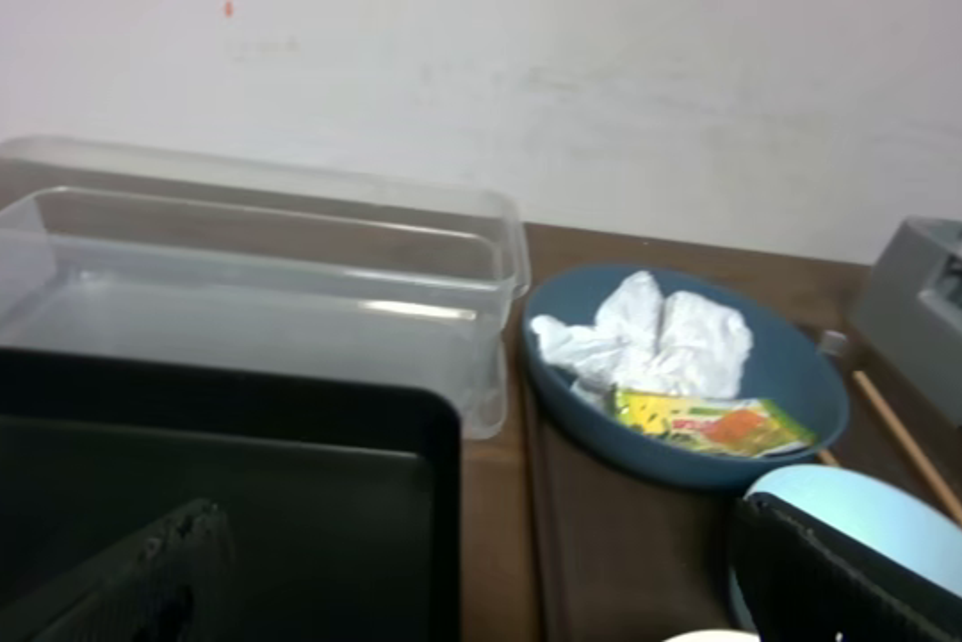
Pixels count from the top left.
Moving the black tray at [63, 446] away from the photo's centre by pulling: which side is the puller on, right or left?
left
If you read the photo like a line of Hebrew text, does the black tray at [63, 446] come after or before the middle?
after
